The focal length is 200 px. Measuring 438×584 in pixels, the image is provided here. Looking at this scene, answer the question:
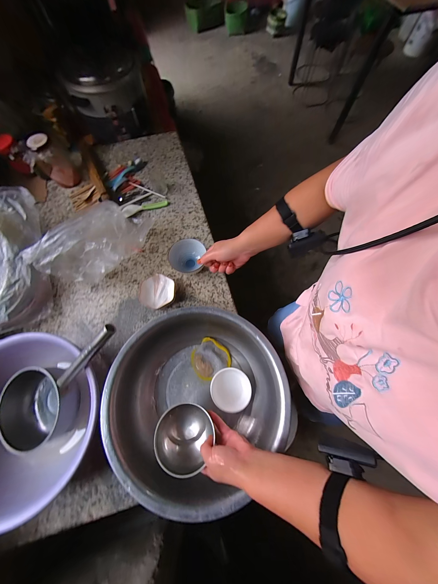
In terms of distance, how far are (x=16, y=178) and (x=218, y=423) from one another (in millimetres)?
1416

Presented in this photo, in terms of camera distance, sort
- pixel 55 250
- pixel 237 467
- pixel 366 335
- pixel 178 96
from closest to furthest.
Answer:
pixel 366 335, pixel 237 467, pixel 55 250, pixel 178 96

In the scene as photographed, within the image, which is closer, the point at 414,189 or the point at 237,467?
the point at 414,189

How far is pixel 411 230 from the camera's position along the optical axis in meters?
0.161

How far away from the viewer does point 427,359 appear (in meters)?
0.161

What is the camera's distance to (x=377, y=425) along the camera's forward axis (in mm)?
206

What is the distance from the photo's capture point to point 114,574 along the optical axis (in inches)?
17.67

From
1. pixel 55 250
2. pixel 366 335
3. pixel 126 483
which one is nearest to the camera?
pixel 366 335

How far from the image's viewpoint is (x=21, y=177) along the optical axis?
1.003 metres

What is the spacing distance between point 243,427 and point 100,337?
1.240ft

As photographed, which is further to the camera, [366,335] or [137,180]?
[137,180]

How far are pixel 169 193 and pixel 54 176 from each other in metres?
0.737

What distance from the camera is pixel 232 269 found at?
19.57 inches

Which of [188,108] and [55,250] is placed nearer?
[55,250]

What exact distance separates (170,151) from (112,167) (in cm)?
23.9

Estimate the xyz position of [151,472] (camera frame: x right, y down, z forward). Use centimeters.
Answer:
(-14.4, 38.3, 43.1)

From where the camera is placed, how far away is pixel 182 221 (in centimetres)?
70.1

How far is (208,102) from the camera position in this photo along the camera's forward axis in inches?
83.32

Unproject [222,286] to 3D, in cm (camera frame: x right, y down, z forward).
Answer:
(1.1, -1.7, 61.8)

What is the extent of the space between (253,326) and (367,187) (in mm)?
327

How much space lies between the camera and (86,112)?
2.532 ft

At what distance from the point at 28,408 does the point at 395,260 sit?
72.9 cm

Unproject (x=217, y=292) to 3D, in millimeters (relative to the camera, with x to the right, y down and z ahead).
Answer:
(-5, 0, 613)
